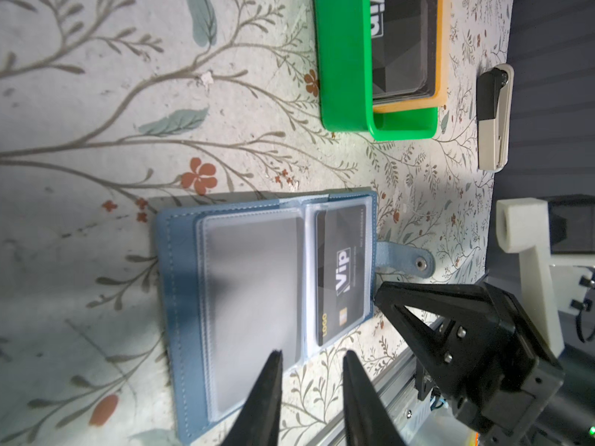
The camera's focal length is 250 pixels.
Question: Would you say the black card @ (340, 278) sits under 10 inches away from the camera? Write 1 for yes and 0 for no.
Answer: 1

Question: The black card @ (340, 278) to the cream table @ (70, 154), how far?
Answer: 5.9 inches

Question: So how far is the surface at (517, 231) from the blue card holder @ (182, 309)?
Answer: 7.5 inches

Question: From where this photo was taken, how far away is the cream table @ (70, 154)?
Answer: 3.4 inches

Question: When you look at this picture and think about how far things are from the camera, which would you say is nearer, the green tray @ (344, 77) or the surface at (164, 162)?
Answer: the surface at (164, 162)

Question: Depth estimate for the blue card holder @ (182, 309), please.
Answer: 4.3 inches

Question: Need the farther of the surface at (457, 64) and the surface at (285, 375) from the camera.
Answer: the surface at (457, 64)

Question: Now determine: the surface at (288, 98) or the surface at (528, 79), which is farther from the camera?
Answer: the surface at (528, 79)

